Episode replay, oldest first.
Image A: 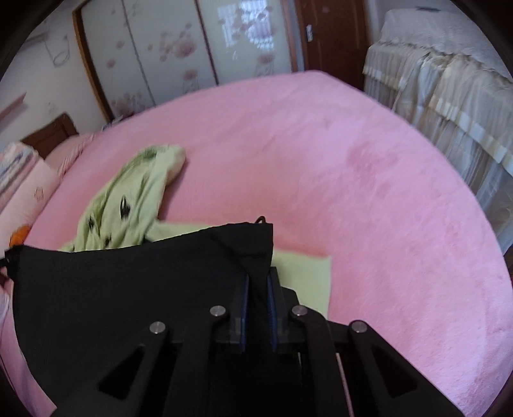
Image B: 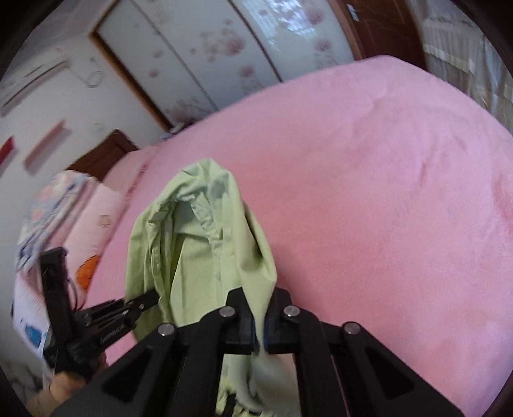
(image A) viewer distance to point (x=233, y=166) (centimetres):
32.4
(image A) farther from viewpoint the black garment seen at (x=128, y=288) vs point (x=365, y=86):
point (x=365, y=86)
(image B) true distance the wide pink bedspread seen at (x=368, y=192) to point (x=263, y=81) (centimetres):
167.8
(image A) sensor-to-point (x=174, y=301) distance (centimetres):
15.5
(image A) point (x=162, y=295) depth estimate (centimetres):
16.0
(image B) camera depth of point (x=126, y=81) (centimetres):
140.3
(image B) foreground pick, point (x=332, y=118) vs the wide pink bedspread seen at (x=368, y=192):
wide pink bedspread seen at (x=368, y=192)
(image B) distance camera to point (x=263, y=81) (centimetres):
143.5
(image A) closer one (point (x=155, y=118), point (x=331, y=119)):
point (x=331, y=119)
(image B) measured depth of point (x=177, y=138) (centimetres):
119.1
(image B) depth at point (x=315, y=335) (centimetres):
6.5
